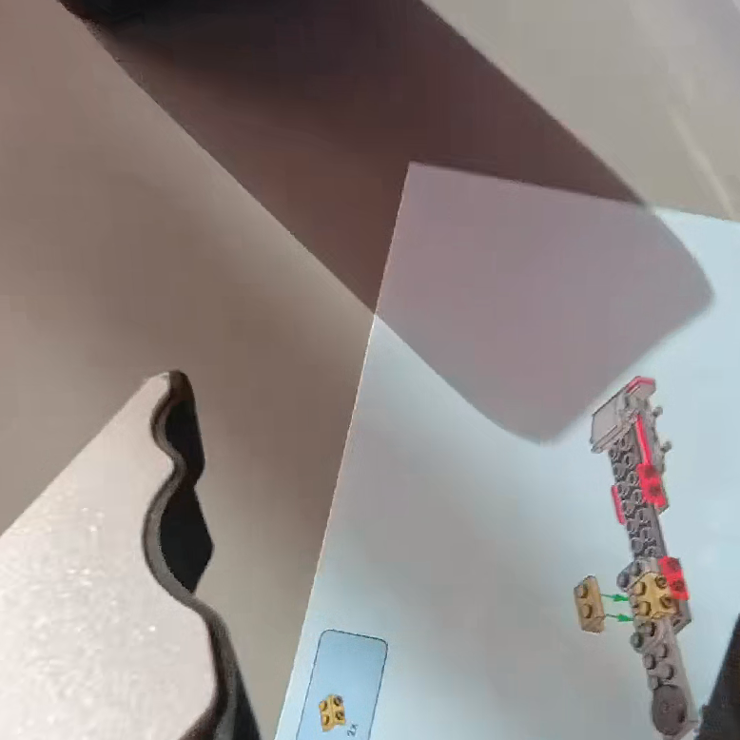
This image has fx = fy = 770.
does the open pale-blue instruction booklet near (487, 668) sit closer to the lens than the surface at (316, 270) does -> Yes.
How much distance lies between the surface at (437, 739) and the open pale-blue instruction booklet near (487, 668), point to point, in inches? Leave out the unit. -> 0.8
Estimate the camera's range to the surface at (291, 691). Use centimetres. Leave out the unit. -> 18.6
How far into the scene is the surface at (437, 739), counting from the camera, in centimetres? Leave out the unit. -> 17.8
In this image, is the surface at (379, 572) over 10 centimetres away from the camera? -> Yes.
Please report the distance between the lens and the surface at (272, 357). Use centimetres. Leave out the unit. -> 21.4
